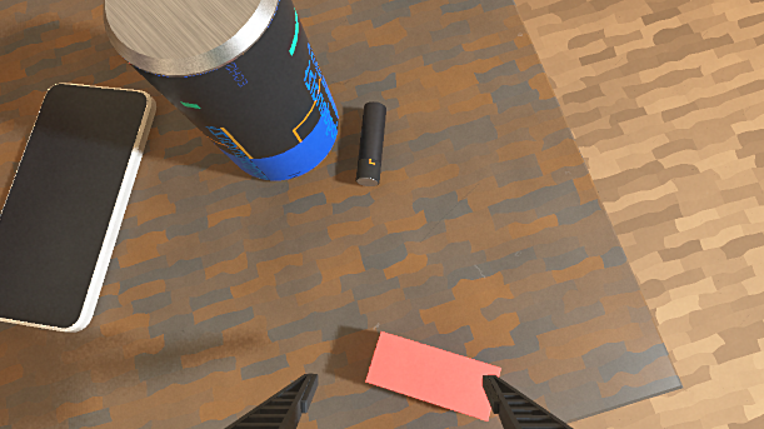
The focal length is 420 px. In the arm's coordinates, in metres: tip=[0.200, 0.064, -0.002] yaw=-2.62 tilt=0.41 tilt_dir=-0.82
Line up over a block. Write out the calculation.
Block: at (430, 375)
Where the gripper would land: (412, 372)
Offset right in the image ≈ 0.010 m
Offset up in the image ≈ -0.001 m
Image right, in the arm's axes = (cos(yaw), sin(yaw)) = (cos(-2.62), sin(-2.62)) = (-0.867, -0.498)
Image up, in the arm's axes = (-sin(yaw), cos(yaw)) = (0.498, -0.867)
Move = offset right * image right + offset up * image up = 0.010 * (-0.867, -0.498) + (-0.001) * (0.498, -0.867) = (-0.009, -0.004) m
Goal = tip + move = (0.200, 0.064) + (-0.009, -0.004) = (0.191, 0.060) m
Length of the move = sqrt((-0.009)^2 + (-0.004)^2) = 0.010 m
Already lined up (within 0.02 m)? 0.010 < 0.02, so yes
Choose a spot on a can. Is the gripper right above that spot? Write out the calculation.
Can: at (224, 45)
Where the gripper would land: (412, 372)
Offset right in the image ≈ -0.066 m
Offset up in the image ≈ 0.123 m
Image right, in the arm's axes = (cos(yaw), sin(yaw)) = (cos(-2.62), sin(-2.62)) = (-0.867, -0.498)
Image up, in the arm's axes = (-sin(yaw), cos(yaw)) = (0.498, -0.867)
Move = offset right * image right + offset up * image up = -0.066 * (-0.867, -0.498) + 0.123 * (0.498, -0.867) = (0.118, -0.074) m
Goal = tip + move = (0.200, 0.064) + (0.118, -0.074) = (0.318, -0.010) m
Length of the move = sqrt(0.118^2 + (-0.074)^2) = 0.139 m
Lined up (within 0.02 m)? 0.139 >= 0.02, so no
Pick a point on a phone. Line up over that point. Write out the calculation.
Phone: at (64, 208)
Where the gripper would land: (412, 372)
Offset right in the image ≈ -0.218 m
Offset up in the image ≈ 0.098 m
Image right, in the arm's axes = (cos(yaw), sin(yaw)) = (cos(-2.62), sin(-2.62)) = (-0.867, -0.498)
Image up, in the arm's axes = (-sin(yaw), cos(yaw)) = (0.498, -0.867)
Move = offset right * image right + offset up * image up = -0.218 * (-0.867, -0.498) + 0.098 * (0.498, -0.867) = (0.238, 0.024) m
Goal = tip + move = (0.200, 0.064) + (0.238, 0.024) = (0.438, 0.088) m
Length of the move = sqrt(0.238^2 + 0.024^2) = 0.239 m
Already lined up (within 0.02 m)? 0.239 >= 0.02, so no
